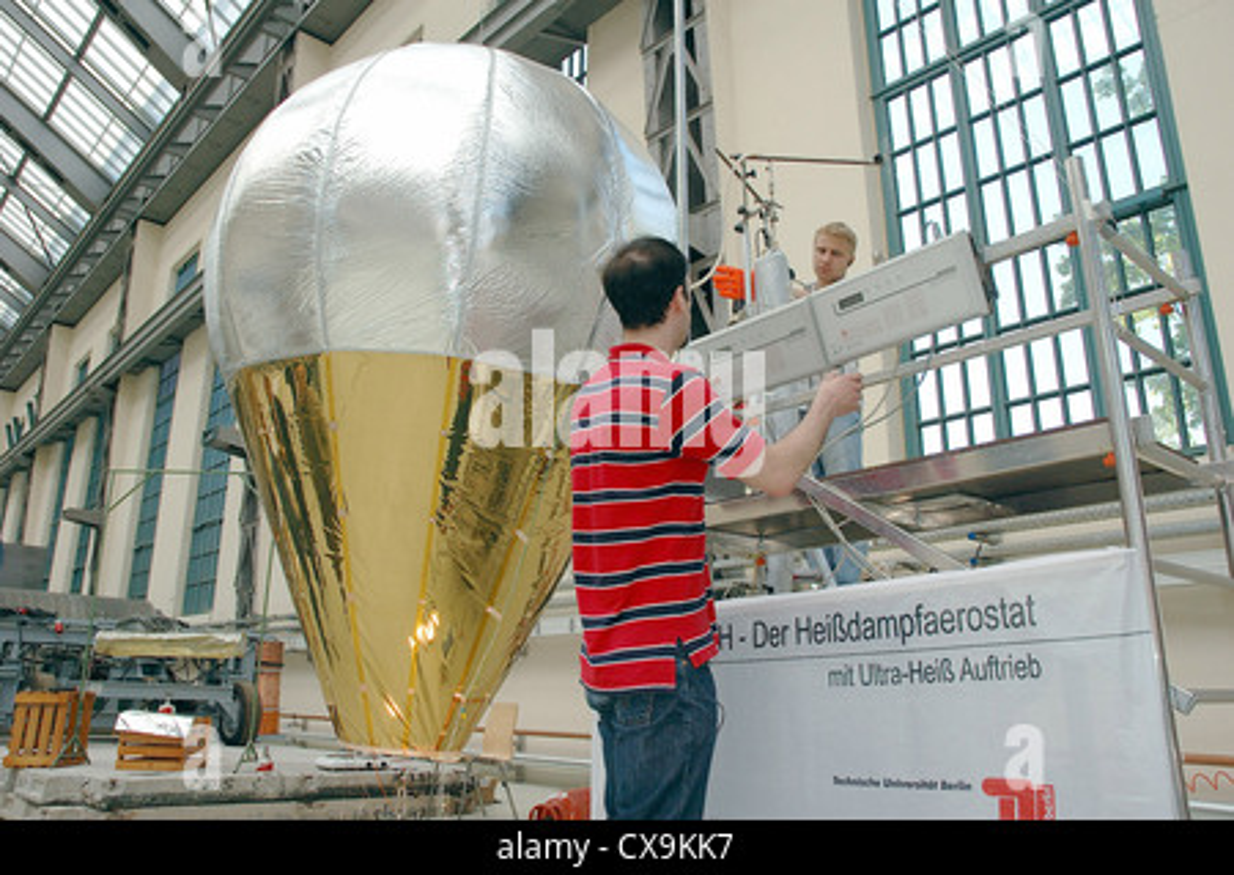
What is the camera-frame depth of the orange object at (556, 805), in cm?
411.7
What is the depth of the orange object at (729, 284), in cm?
326.0
